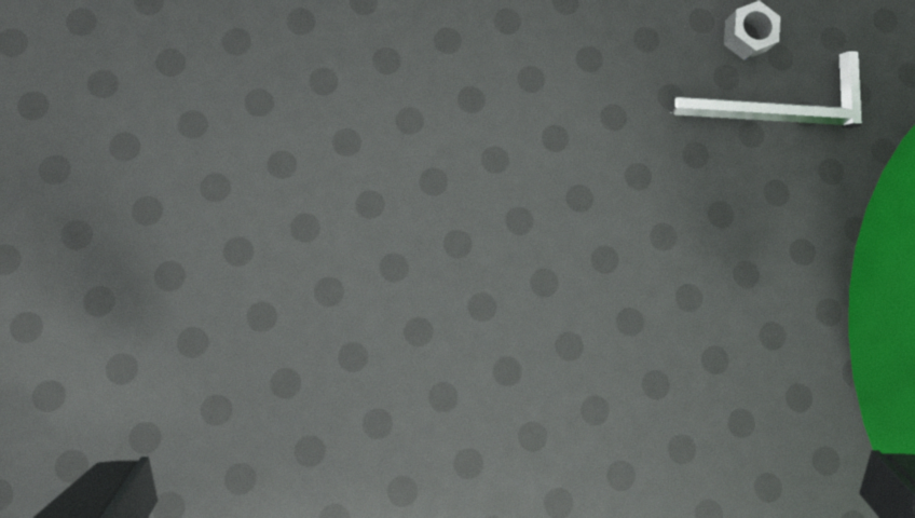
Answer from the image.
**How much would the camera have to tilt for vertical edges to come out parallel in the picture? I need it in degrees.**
Approx. 81°.

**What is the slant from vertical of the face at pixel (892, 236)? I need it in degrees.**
Approx. 5°.

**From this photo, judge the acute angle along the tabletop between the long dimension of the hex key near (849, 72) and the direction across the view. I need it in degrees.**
Approx. 2°.

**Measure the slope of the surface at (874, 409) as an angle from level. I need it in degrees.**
Approx. 85°.

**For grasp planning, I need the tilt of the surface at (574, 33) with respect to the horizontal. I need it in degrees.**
Approx. 0°.

